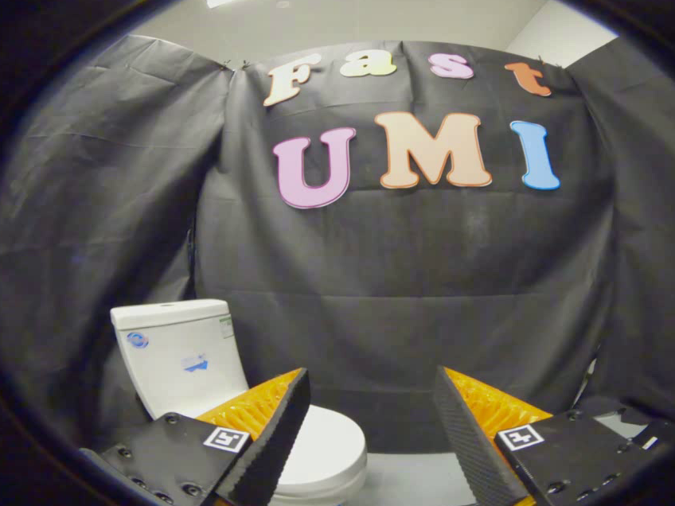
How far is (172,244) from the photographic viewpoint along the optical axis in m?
0.82

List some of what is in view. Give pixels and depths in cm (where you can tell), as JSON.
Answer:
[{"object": "pale floor", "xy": [411, 478]}, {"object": "small white toilet", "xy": [197, 374], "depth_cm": 58.5}, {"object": "black cloth wall", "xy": [403, 295], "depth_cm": 75.7}]

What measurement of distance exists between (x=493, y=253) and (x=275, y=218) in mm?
708

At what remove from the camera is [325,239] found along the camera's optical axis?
81.3 centimetres

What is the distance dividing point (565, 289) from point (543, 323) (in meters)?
0.16

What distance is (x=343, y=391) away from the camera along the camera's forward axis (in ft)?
2.58

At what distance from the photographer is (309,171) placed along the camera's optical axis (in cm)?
82.4

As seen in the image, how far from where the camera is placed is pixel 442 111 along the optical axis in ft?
2.26

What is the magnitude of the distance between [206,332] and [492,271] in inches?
34.41

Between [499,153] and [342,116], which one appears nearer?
[499,153]

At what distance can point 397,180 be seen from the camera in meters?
0.73

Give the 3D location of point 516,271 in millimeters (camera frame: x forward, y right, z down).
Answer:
(671, 550, 58)

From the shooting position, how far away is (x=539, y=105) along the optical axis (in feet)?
1.98

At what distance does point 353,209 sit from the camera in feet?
2.57

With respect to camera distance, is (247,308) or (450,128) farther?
(247,308)

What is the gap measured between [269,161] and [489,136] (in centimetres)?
75.8

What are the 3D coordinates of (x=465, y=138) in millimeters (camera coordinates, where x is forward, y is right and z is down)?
(670, 377, -424)
